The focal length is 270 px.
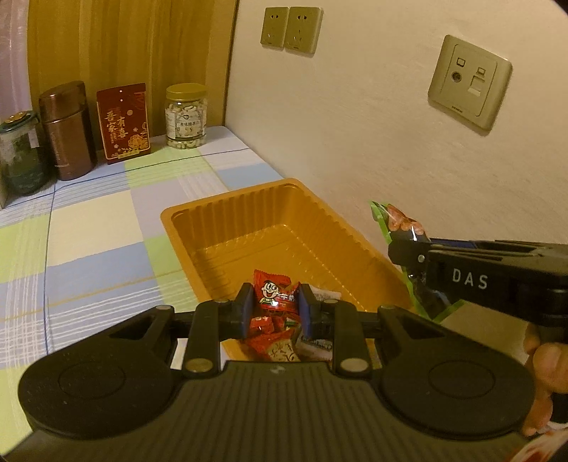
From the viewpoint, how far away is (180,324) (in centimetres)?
9.1

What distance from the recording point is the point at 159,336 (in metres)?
0.07

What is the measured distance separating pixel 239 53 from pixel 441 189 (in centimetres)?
54.4

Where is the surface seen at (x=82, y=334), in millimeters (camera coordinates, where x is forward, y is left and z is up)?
(228, 226, -128)

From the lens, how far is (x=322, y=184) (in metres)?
0.45

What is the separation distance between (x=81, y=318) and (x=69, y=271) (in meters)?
0.08

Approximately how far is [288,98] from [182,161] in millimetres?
254

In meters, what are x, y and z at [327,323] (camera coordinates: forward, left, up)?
(0.097, -0.020, -0.039)

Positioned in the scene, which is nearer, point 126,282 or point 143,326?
point 143,326

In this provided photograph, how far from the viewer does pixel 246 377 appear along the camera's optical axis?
0.06m

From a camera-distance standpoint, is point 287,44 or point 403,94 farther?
point 287,44

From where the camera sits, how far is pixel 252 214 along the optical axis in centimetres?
38.2

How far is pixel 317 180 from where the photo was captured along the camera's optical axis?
0.45 meters

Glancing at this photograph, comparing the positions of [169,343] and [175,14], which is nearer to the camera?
[169,343]

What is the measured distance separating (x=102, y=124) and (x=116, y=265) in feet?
1.02

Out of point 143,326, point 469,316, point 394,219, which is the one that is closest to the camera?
point 143,326

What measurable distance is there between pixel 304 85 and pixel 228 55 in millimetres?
300

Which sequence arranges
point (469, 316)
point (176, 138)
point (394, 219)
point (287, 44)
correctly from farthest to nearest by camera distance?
point (176, 138)
point (287, 44)
point (469, 316)
point (394, 219)

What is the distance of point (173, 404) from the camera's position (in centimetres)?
4.4

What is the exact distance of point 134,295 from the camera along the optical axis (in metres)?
0.28

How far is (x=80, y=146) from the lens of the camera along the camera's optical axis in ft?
1.37

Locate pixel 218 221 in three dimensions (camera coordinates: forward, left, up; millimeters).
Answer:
(354, 78, 4)

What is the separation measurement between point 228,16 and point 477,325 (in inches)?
30.58
